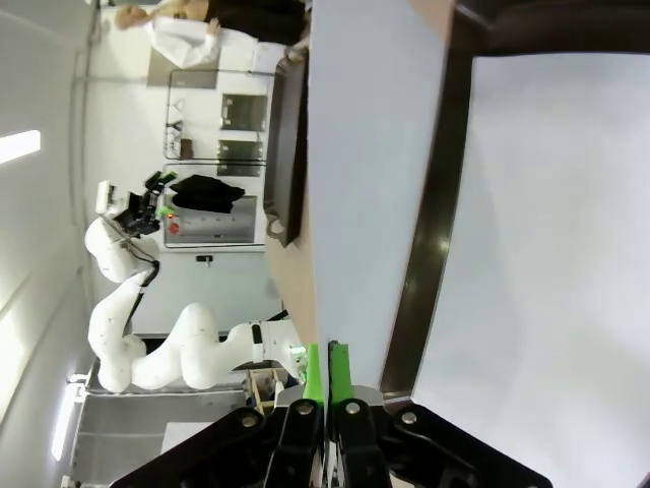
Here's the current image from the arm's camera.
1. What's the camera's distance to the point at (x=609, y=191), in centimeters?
14.2 cm
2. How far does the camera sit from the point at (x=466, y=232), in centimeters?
26.3 cm
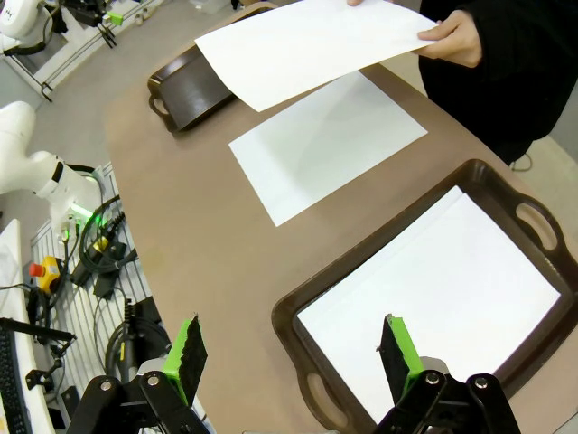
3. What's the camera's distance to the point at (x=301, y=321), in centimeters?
42.2 cm
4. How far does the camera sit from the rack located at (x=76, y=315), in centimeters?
73.4 cm
